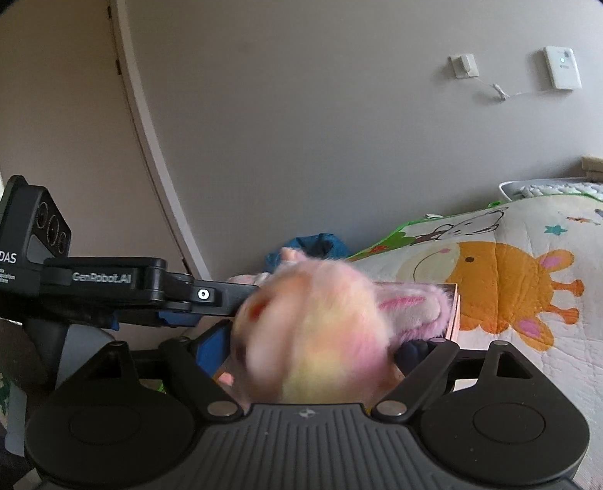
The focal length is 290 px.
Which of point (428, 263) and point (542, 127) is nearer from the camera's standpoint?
point (428, 263)

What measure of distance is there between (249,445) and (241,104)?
127.1cm

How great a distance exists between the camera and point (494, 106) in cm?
74.0

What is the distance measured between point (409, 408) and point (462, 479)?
0.023 metres

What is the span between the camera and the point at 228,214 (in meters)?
1.397

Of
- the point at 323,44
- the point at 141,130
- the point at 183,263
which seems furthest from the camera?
the point at 183,263

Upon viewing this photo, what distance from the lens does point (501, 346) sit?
7.5 centimetres

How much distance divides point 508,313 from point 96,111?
168.1 cm

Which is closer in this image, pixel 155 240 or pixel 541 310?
pixel 541 310

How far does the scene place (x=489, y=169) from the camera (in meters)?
0.839

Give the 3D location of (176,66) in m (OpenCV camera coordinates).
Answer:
(-0.616, -0.881, 1.135)

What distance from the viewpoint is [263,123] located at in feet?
3.677

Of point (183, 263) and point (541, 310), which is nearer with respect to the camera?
point (541, 310)

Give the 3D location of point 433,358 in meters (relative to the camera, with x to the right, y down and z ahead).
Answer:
(0.040, 0.034, 0.077)

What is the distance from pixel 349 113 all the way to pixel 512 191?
626 mm

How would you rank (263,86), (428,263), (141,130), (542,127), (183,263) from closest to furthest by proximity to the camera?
(428,263), (542,127), (263,86), (141,130), (183,263)

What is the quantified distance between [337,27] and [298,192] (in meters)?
0.691

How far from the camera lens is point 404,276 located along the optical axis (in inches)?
16.91

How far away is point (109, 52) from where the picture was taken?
3.481 feet

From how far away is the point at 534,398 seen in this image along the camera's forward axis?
0.150 ft

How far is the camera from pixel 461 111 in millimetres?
799

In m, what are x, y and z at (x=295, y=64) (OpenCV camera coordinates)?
(-0.027, -0.689, 0.957)

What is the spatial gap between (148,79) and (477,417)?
173.0 cm
